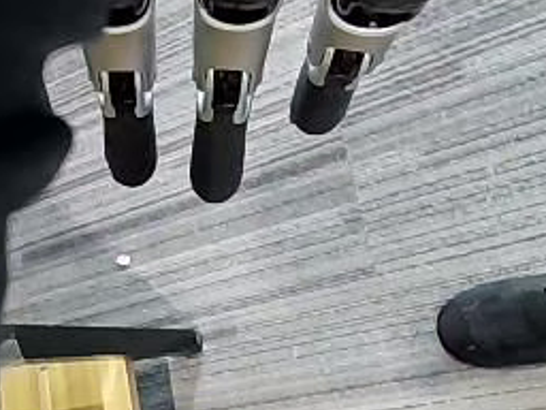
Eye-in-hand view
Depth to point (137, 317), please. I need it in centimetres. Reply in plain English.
In camera coordinates, point (137, 317) has a depth of 65.9 cm.
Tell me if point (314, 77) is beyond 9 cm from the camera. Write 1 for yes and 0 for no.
1
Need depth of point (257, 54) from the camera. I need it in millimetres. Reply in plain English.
From where the picture was taken, point (257, 54) is about 133 mm away.
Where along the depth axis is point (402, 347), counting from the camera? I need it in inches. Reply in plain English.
From where the picture was taken, point (402, 347) is about 22.2 in away.
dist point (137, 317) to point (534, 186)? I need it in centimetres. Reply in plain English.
The real-world distance between point (137, 317) and point (534, 186) is approximately 38.6 cm.
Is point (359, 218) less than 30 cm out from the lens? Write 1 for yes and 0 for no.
0
